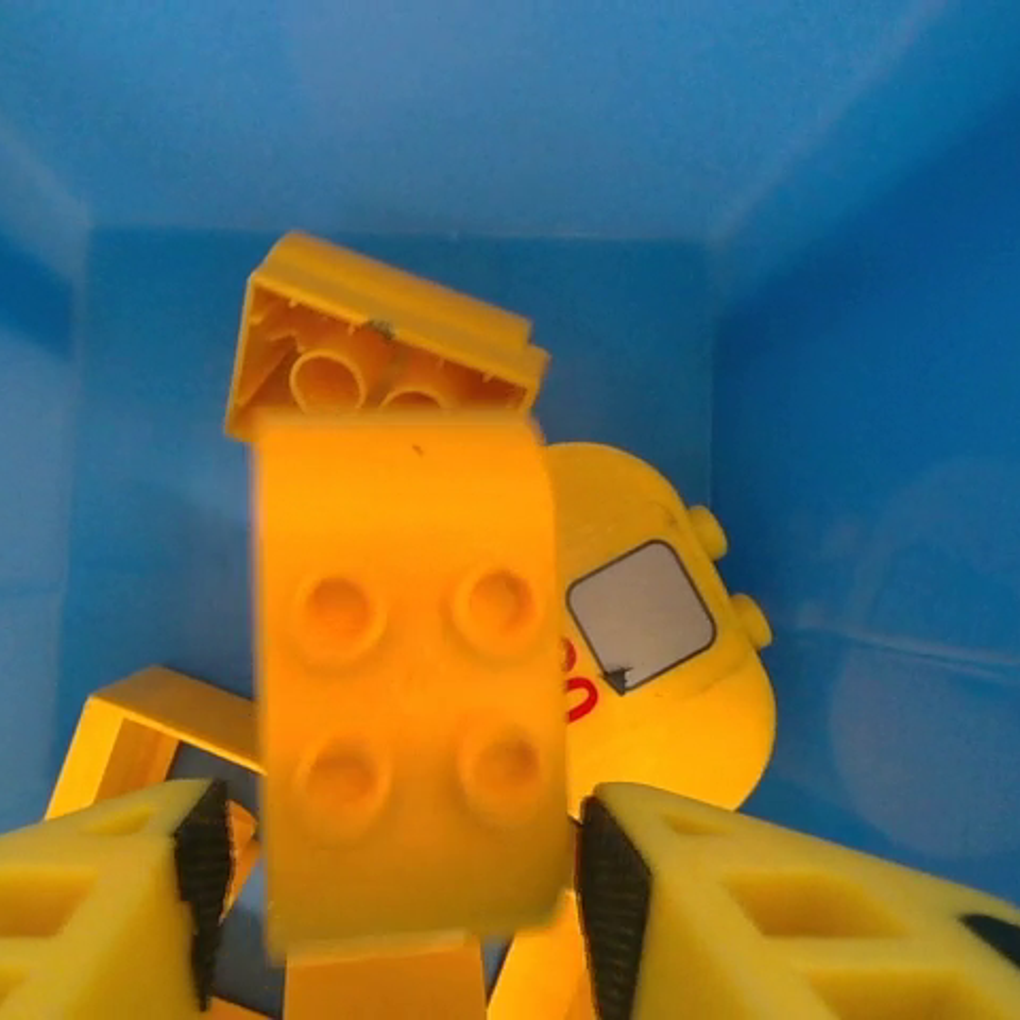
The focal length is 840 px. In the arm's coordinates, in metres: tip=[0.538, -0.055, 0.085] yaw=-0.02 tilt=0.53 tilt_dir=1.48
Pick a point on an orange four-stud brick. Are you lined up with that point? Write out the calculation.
Orange four-stud brick: pixel (404, 681)
Going straight down, the gripper lands at: (404, 821)
Offset right in the picture ≈ 0.000 m
Offset up in the picture ≈ 0.017 m
Picture right, in the arm's axes = (cos(yaw), sin(yaw)) = (cos(-0.02), sin(-0.02)) = (1.000, -0.020)
Picture up, in the arm's axes = (-sin(yaw), cos(yaw)) = (0.020, 1.000)
Move = offset right × picture right + offset up × picture up = 0.000 × (1.000, -0.020) + 0.017 × (0.020, 1.000) = (0.000, 0.017) m
Target = tip + move = (0.538, -0.055) + (0.000, 0.017) = (0.538, -0.038) m
Distance to move = √(0.000² + 0.017²) = 0.017 m
Lined up (within 0.02 m)? 0.017 < 0.02, so yes
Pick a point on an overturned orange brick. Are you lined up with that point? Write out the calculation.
Overturned orange brick: pixel (372, 351)
Going straight down, the gripper lands at: (404, 821)
Offset right in the picture ≈ -0.003 m
Offset up in the picture ≈ 0.063 m
Picture right, in the arm's axes = (cos(yaw), sin(yaw)) = (cos(-0.02), sin(-0.02)) = (1.000, -0.020)
Picture up, in the arm's axes = (-sin(yaw), cos(yaw)) = (0.020, 1.000)
Move = offset right × picture right + offset up × picture up = -0.003 × (1.000, -0.020) + 0.063 × (0.020, 1.000) = (-0.002, 0.063) m
Target = tip + move = (0.538, -0.055) + (-0.002, 0.063) = (0.536, 0.008) m
Distance to move = √((-0.002)² + 0.063²) = 0.063 m
Lined up (within 0.02 m)? 0.063 ≥ 0.02, so no
